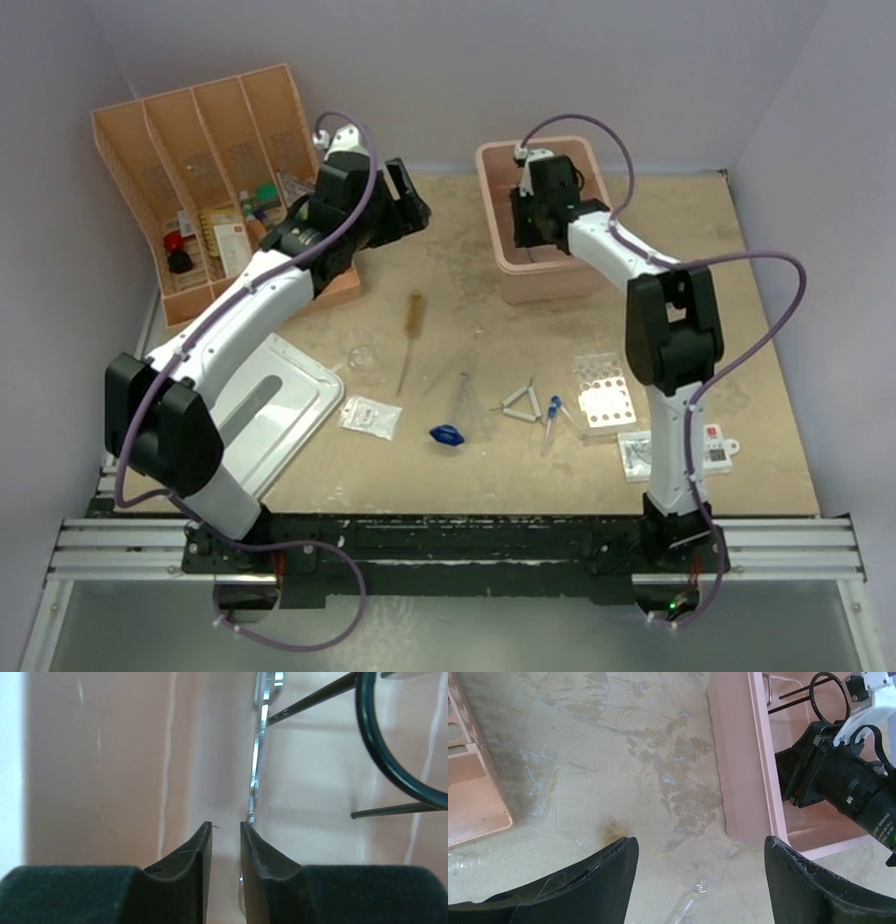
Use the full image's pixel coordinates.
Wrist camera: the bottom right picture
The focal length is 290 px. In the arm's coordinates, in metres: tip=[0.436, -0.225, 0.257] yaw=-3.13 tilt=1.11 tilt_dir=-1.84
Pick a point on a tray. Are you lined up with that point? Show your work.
Tray: at (467, 811)
Spot straight below the gripper: (612, 849)
Error right in the image ~ -0.144 m
Error up in the image ~ 0.034 m
Image right, in the arm's axes = (cos(yaw), sin(yaw)) = (cos(-3.13), sin(-3.13)) = (-1.000, -0.012)
Image up, in the arm's axes = (-sin(yaw), cos(yaw)) = (0.012, -1.000)
Move = error right * image right + error up * image up = -0.144 * (-1.000, -0.012) + 0.034 * (0.012, -1.000) = (0.144, -0.032) m
New position = tip + move = (0.436, -0.225) + (0.144, -0.032) = (0.580, -0.257) m
Distance to move = sqrt(0.144**2 + (-0.032)**2) = 0.148 m
Lined up (within 0.02 m)? 0.148 >= 0.02, so no
